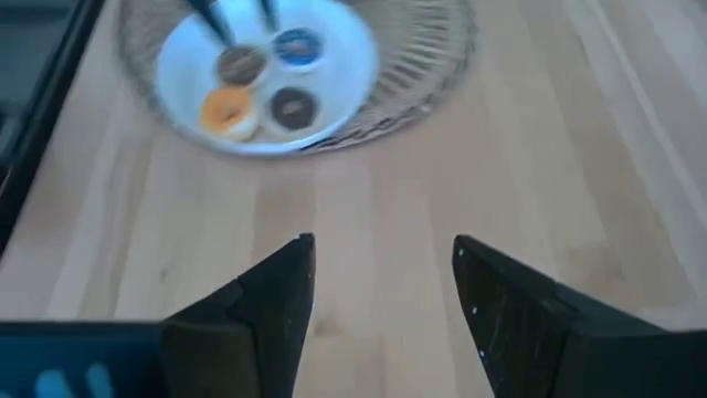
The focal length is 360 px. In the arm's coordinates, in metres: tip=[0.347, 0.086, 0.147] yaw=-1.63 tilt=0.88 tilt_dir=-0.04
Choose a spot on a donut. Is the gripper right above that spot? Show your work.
Donut: at (229, 116)
Where the gripper would land: (371, 340)
Offset right in the image ≈ -0.115 m
Offset up in the image ≈ 0.166 m
Image right, in the arm's axes = (cos(yaw), sin(yaw)) = (cos(-1.63), sin(-1.63)) = (-0.059, -0.998)
Image up, in the arm's axes = (-sin(yaw), cos(yaw)) = (0.998, -0.059)
Move = offset right × image right + offset up × image up = -0.115 × (-0.059, -0.998) + 0.166 × (0.998, -0.059) = (0.172, 0.105) m
Goal = tip + move = (0.347, 0.086) + (0.172, 0.105) = (0.519, 0.191) m
Distance to move = √(0.172² + 0.105²) = 0.202 m
Lined up (within 0.02 m)? 0.202 ≥ 0.02, so no
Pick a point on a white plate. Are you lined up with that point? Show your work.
White plate: at (339, 82)
Where the gripper would land: (371, 340)
Offset right in the image ≈ -0.026 m
Offset up in the image ≈ 0.223 m
Image right, in the arm's axes = (cos(yaw), sin(yaw)) = (cos(-1.63), sin(-1.63)) = (-0.059, -0.998)
Image up, in the arm's axes = (-sin(yaw), cos(yaw)) = (0.998, -0.059)
Move = offset right × image right + offset up × image up = -0.026 × (-0.059, -0.998) + 0.223 × (0.998, -0.059) = (0.224, 0.013) m
Goal = tip + move = (0.347, 0.086) + (0.224, 0.013) = (0.571, 0.099) m
Distance to move = √(0.224² + 0.013²) = 0.224 m
Lined up (within 0.02 m)? 0.224 ≥ 0.02, so no
